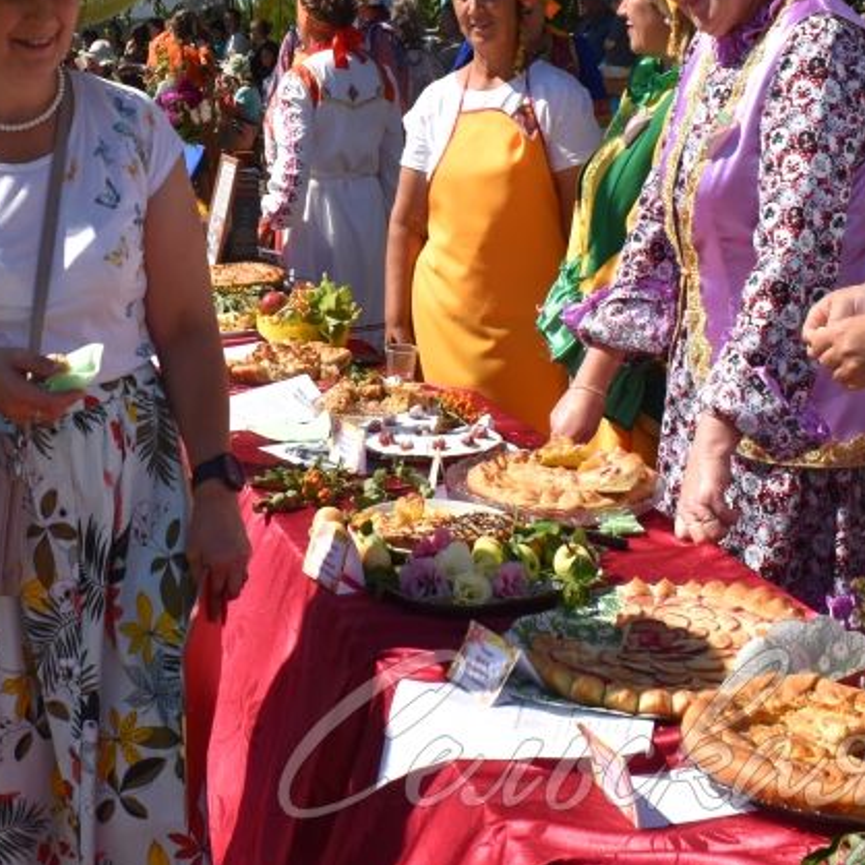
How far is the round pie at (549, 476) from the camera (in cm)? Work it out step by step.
Edge pixels: (464, 487), (656, 477)
Real span ≈ 33.4 cm
Apparent span = sqrt((656 - 464)^2 + (487 - 477)^2) = 192 px
Focal length ≈ 1610 px
Depth = focal length * real span / apparent span = 1610 * 33.4 / 192 = 280.1 cm
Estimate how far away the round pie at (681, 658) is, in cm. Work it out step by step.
Edge pixels: (546, 613), (808, 620)
Real span ≈ 34.1 cm
Apparent span = sqrt((808 - 546)^2 + (620 - 613)^2) = 262 px
Depth = focal length * real span / apparent span = 1610 * 34.1 / 262 = 209.5 cm
